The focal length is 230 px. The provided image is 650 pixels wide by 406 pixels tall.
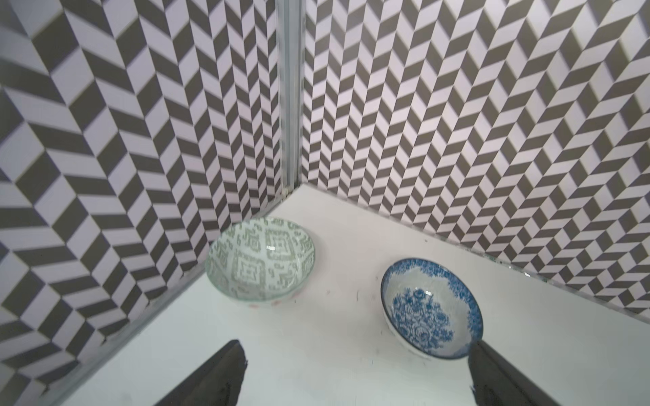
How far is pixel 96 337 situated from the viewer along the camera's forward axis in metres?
0.272

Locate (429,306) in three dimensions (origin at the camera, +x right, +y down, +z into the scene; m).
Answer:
(0.136, 0.130, 0.329)

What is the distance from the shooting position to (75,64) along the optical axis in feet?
0.606

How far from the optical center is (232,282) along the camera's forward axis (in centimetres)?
30.4

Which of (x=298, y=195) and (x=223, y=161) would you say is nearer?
(x=223, y=161)

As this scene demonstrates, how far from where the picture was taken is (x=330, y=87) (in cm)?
42.9

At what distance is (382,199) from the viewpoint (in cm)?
50.6

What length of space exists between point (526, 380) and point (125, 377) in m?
0.336

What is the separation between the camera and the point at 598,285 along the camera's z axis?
406 mm

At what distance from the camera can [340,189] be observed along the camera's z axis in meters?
0.537

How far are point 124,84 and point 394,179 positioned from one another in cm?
41.7

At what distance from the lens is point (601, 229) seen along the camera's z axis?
1.210 ft

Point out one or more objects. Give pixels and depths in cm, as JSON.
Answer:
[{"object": "green bowl", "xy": [260, 260], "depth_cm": 34.5}, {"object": "blue bowl", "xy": [432, 309], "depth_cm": 32.5}]

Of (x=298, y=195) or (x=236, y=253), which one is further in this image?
(x=298, y=195)

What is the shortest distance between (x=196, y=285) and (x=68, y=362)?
13.5 cm

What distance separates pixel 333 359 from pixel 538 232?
1.371 feet

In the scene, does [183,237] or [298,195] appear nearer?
[183,237]

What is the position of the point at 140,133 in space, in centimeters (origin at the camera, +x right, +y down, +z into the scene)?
(-21.4, -7.8, 24.9)
